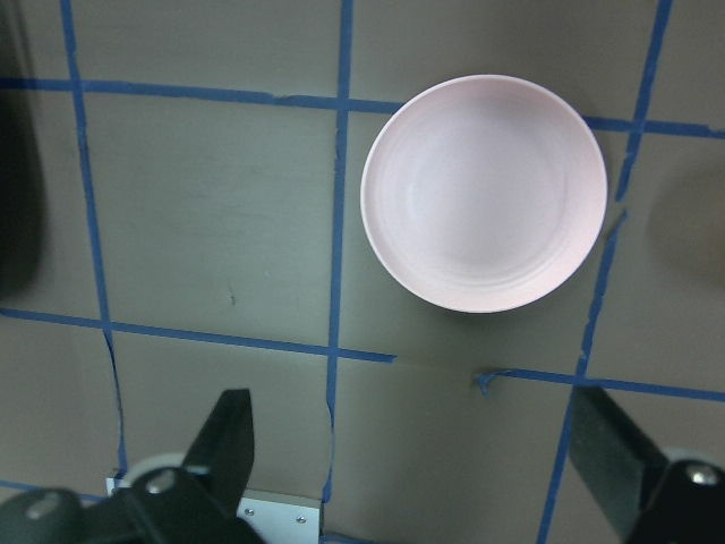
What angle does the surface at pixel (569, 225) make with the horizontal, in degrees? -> 40
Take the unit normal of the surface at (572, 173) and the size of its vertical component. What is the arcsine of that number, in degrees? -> 54
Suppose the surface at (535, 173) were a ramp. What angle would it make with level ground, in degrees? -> 4
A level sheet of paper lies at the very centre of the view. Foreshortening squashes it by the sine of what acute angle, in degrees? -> 69
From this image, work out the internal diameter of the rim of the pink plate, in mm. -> 186
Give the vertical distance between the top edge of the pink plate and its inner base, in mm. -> 23
